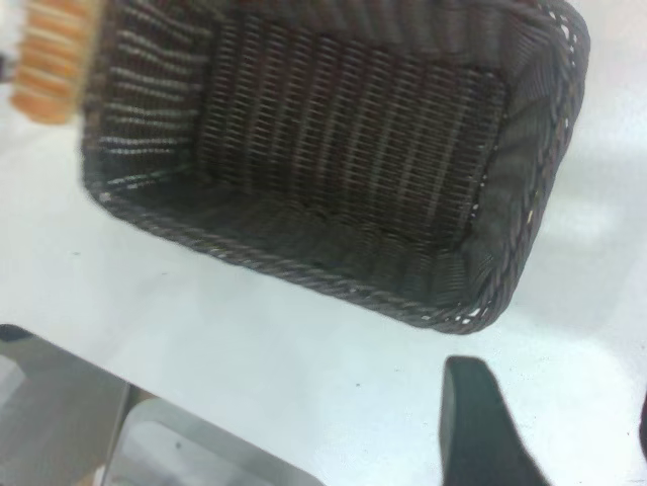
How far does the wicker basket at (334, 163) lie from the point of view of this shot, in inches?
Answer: Around 17.9 inches.
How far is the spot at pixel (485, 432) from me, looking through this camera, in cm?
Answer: It's roughly 9.5 centimetres from the lens.
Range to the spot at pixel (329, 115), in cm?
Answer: 45.0 centimetres or so.
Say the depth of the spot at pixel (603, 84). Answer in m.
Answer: 0.402 metres or so.
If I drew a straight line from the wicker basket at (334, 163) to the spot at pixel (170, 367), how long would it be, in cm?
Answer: Close to 23.2 centimetres.
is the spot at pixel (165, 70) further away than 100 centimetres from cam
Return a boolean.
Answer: false
